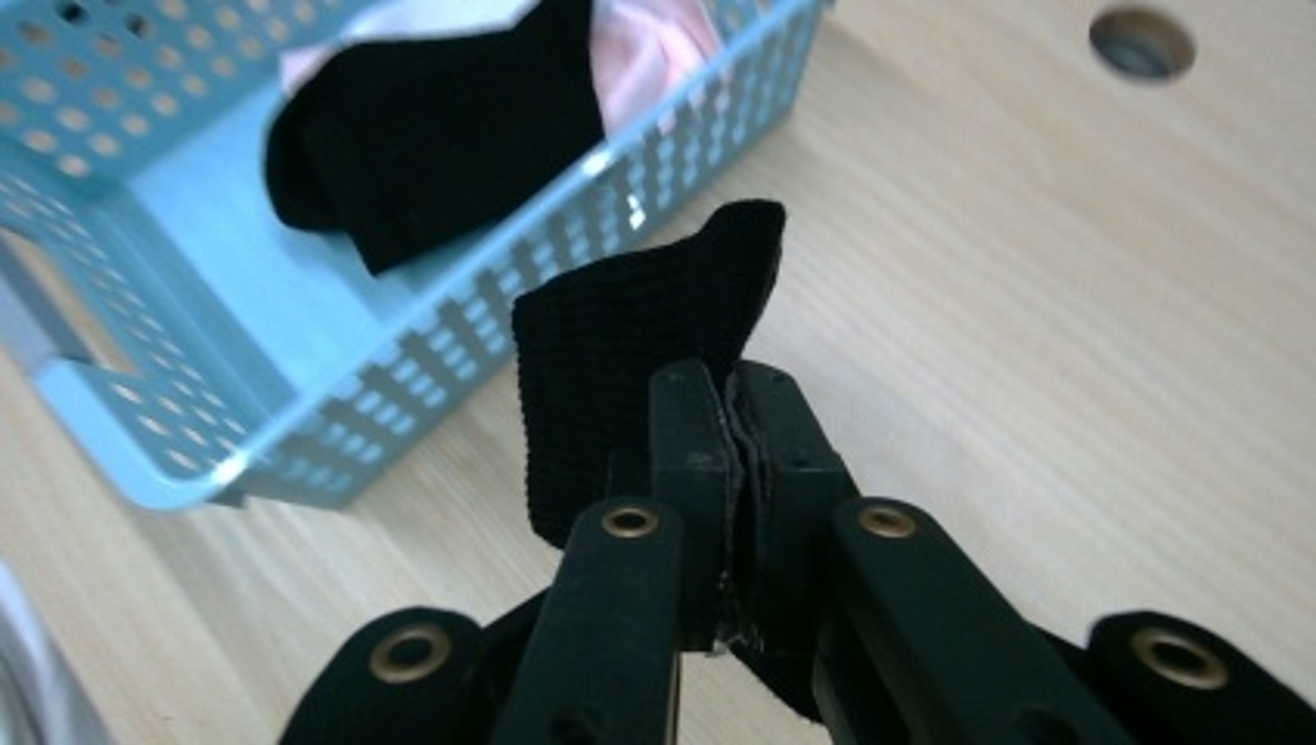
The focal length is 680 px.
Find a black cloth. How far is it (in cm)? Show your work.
Position in the image: (432, 128)
Endpoints: (269, 181), (596, 104)
Span in the image = √((596 - 269)² + (181 - 104)²) = 336 px
Physical span ≈ 13.7 cm
Depth = focal length × physical span / span in the image = 680 × 13.7 / 336 = 27.7 cm
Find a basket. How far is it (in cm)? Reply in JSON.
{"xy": [290, 364], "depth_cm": 27.8}
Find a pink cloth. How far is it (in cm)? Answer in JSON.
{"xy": [656, 38], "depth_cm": 30.5}
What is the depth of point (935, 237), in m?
0.29
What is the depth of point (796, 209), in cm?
29.9
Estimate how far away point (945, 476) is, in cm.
25.9
